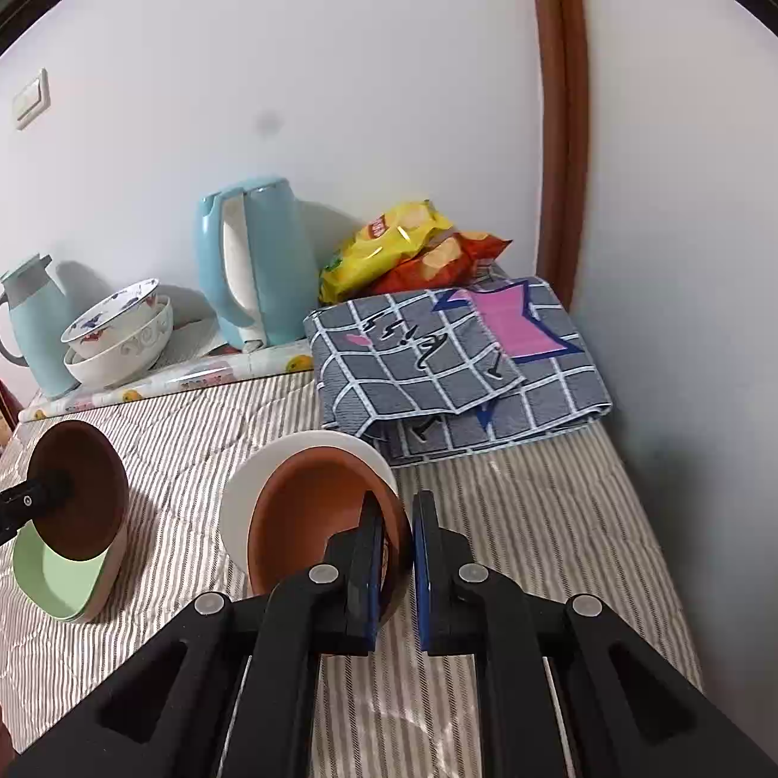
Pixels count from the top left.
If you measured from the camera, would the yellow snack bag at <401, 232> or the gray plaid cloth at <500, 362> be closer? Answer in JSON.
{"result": "gray plaid cloth"}

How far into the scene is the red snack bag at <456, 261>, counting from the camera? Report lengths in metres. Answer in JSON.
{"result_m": 0.358}

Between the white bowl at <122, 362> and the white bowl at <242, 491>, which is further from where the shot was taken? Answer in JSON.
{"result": "white bowl at <122, 362>"}

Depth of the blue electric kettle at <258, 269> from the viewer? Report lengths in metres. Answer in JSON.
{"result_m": 0.365}

